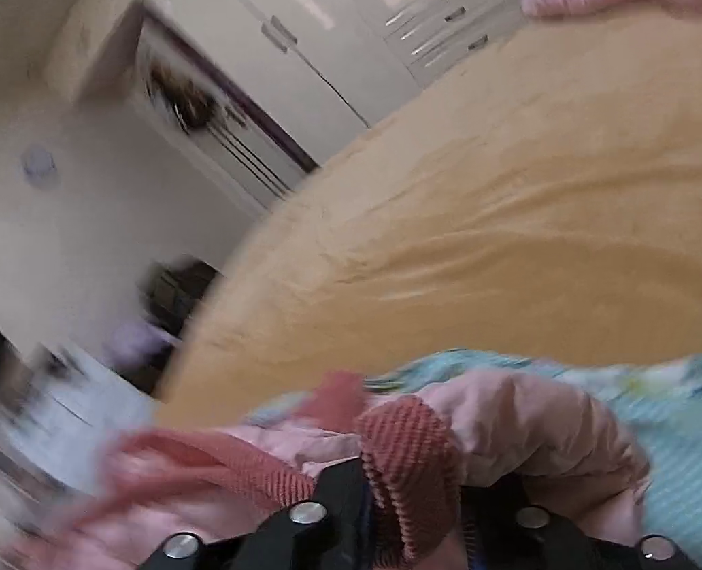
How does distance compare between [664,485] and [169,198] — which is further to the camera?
[169,198]

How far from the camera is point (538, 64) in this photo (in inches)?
28.82

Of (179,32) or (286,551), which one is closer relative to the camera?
(286,551)

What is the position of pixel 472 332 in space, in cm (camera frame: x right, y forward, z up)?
(9.5, 31.7, -3.7)

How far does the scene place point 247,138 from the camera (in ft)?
9.074

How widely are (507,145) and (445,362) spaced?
0.372 m

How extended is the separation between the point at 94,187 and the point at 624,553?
9.831 ft

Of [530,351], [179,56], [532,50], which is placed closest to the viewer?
[530,351]

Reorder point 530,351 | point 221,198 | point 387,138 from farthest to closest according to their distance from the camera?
point 221,198 → point 387,138 → point 530,351

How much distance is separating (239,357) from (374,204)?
1.172ft

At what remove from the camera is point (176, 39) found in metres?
2.265

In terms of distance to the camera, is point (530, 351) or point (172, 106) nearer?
point (530, 351)

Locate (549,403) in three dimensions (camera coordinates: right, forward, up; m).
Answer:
(0.047, 0.089, -0.028)

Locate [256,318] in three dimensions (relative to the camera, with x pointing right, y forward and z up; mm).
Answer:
(-181, 784, -61)

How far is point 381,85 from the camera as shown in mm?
2194

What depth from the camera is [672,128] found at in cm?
30.1

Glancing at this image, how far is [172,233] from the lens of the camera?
107.26 inches

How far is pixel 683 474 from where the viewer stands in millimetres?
126

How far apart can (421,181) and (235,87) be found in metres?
2.201

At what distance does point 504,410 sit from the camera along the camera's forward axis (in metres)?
0.085

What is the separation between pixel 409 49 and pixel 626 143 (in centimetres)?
206.2

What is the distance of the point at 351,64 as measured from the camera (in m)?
2.141

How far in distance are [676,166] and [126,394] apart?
6.232 feet
